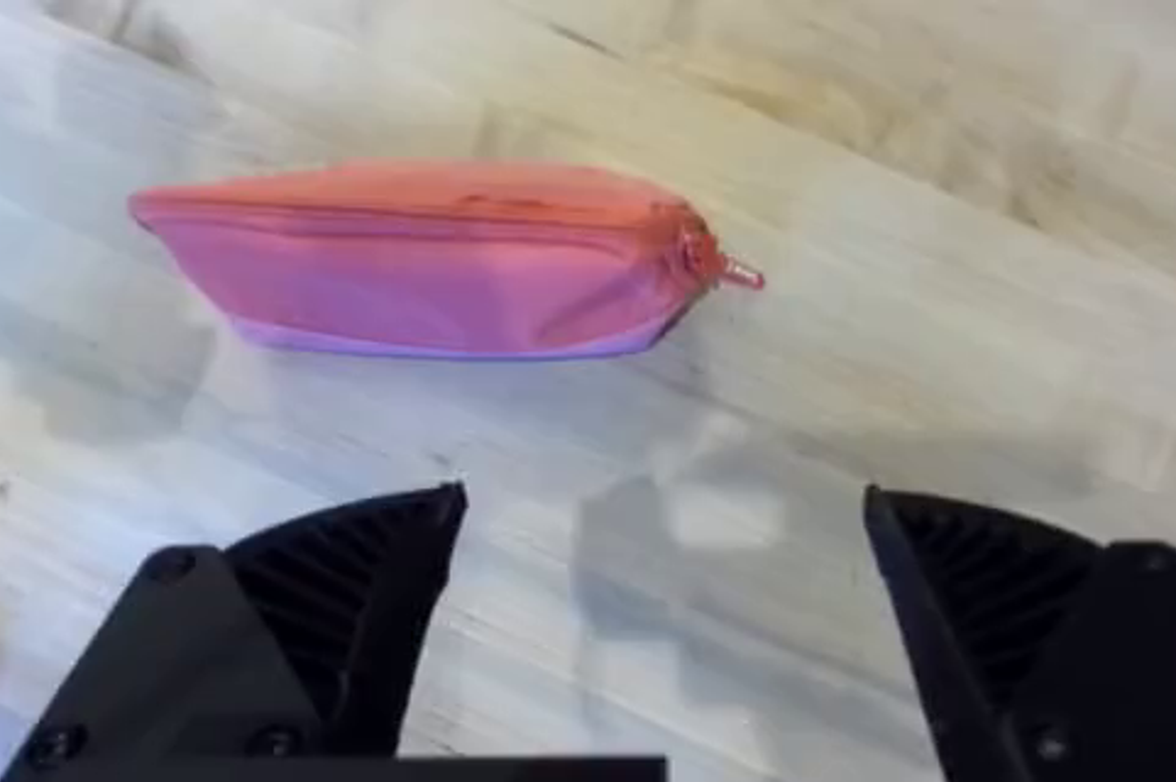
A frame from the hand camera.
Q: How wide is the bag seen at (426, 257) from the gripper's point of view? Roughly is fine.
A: Maybe 8cm.
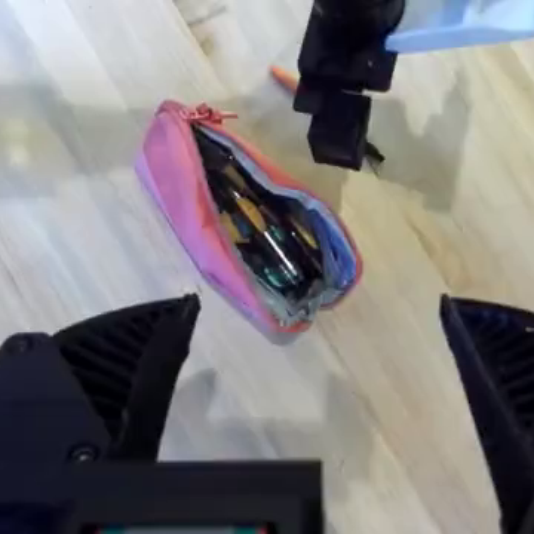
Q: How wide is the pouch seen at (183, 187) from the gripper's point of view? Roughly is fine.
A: Maybe 10cm.
